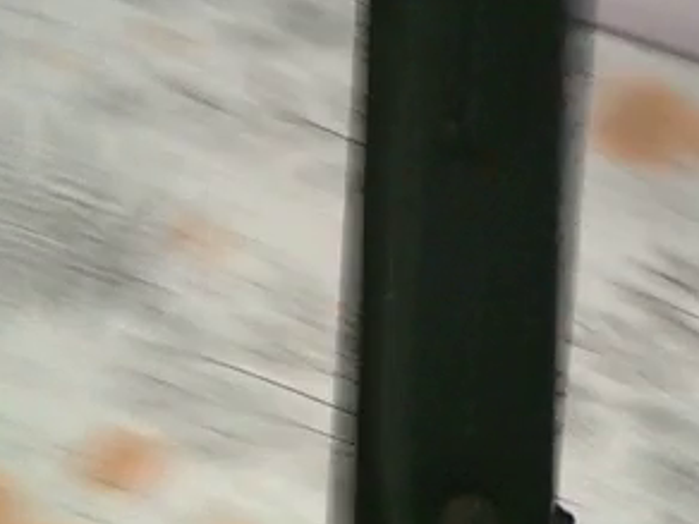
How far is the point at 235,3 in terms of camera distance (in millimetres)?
422

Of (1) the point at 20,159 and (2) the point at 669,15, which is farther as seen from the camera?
(1) the point at 20,159

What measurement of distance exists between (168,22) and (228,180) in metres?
0.083

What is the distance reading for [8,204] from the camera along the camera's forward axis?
397mm

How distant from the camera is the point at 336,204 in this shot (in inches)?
14.57

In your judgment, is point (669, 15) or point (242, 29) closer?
point (669, 15)

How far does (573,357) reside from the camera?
32.5 centimetres

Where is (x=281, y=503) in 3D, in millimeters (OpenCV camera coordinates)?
(-19, 74, 323)

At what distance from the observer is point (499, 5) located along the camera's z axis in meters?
0.112

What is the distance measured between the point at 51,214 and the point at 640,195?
212mm

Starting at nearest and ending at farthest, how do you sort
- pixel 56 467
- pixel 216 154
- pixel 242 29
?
pixel 56 467 → pixel 216 154 → pixel 242 29

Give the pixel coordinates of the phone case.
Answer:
(477, 130)

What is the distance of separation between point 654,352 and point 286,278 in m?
0.127

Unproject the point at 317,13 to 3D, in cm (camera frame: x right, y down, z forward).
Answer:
(-1.1, -9.9, 41.3)

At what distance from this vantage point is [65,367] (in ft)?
1.182

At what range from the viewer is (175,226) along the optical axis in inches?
14.89

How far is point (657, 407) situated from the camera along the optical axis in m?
0.311

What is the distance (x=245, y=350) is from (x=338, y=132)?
0.293ft
